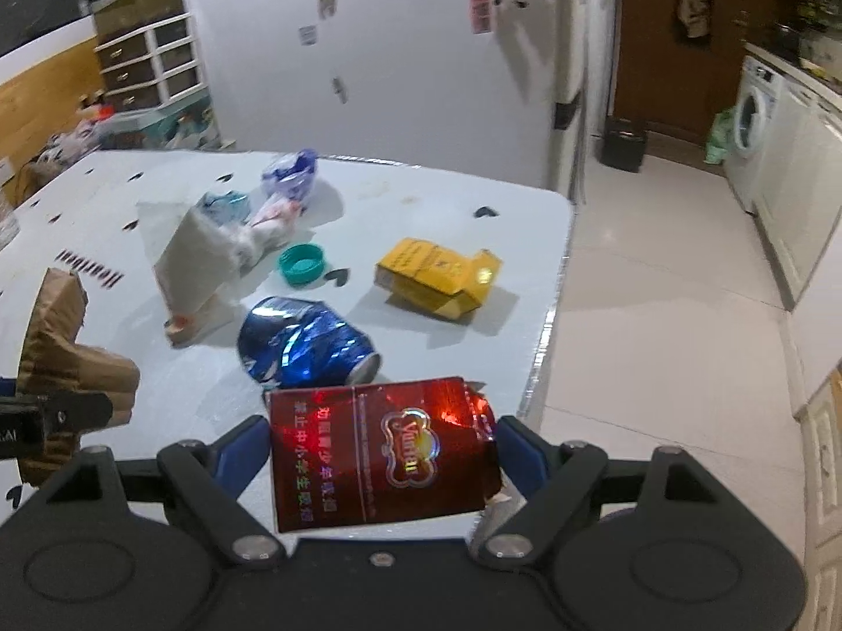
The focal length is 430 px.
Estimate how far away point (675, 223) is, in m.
1.70
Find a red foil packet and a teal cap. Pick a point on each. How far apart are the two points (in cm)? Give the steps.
Red foil packet: pixel (377, 453), depth ≈ 11.9 cm
Teal cap: pixel (302, 263), depth ≈ 45.1 cm
Difference in the image plane ≈ 12.8 cm
Depth difference = 45.1 − 11.9 = 33.2 cm
Distance = √(difference in the image plane² + depth difference²) = √(12.8² + 33.2²) = 35.6 cm
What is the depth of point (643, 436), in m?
1.02
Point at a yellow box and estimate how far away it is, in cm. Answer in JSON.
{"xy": [435, 276], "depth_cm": 37.4}
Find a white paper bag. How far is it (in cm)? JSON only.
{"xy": [196, 267], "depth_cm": 36.4}
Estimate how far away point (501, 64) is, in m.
0.87
